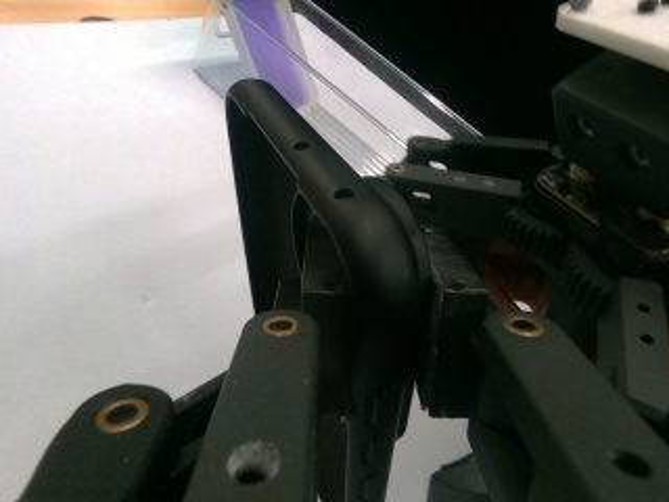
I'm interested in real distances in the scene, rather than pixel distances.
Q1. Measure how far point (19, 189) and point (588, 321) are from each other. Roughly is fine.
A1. 11 inches.

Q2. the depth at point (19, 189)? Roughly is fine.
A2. 10 inches.

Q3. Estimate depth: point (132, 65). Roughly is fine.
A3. 14 inches.

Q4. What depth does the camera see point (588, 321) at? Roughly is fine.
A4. 5 inches.

